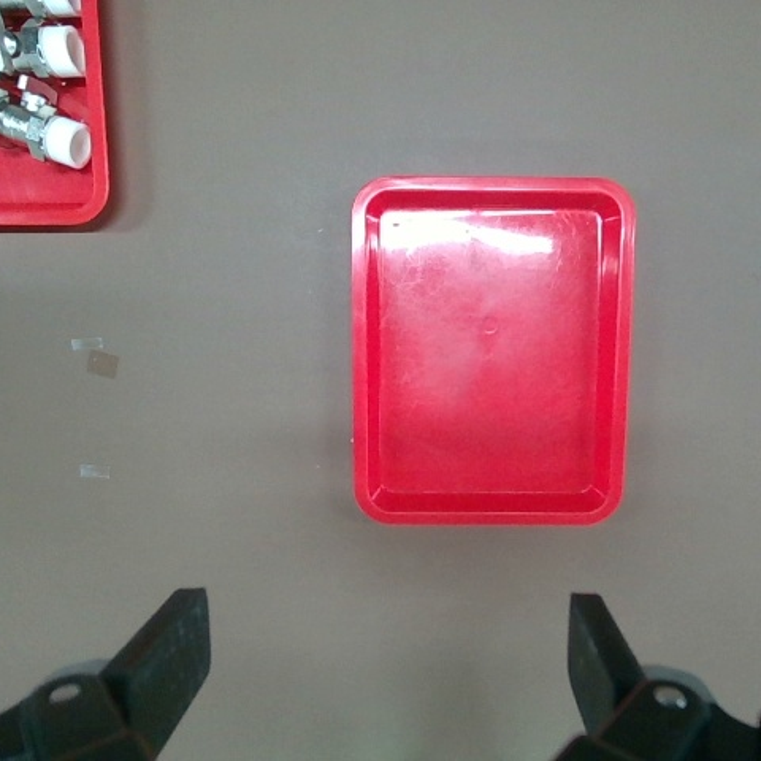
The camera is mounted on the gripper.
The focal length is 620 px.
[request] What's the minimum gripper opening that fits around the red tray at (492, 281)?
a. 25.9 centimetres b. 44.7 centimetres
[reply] a
